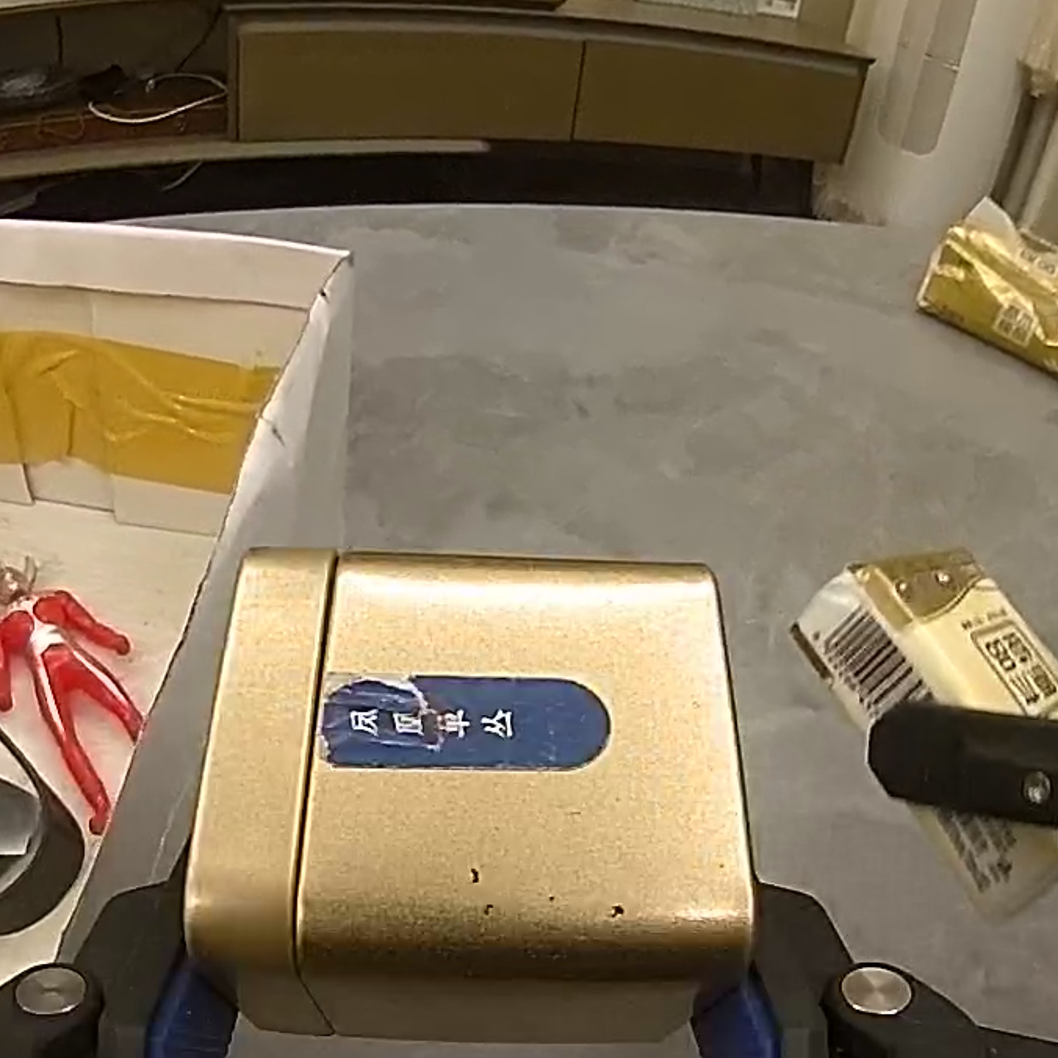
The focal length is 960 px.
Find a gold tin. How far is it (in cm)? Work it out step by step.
Position in the image: (470, 794)
Edge pixels: (200, 790), (744, 809)
Size in the image = sqrt((744 - 200)**2 + (809 - 790)**2) = 544 px
Real size ~ 5.0 cm
Depth = focal length * real size / size in the image = 960 * 5.0 / 544 = 8.8 cm
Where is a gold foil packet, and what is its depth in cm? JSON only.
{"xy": [1016, 293], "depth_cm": 53.8}
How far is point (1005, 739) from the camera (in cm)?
14.3
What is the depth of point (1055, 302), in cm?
53.2
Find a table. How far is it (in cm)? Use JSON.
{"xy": [698, 403], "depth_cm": 45.9}
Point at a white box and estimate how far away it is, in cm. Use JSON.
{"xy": [291, 449], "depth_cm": 22.2}
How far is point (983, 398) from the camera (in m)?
0.506
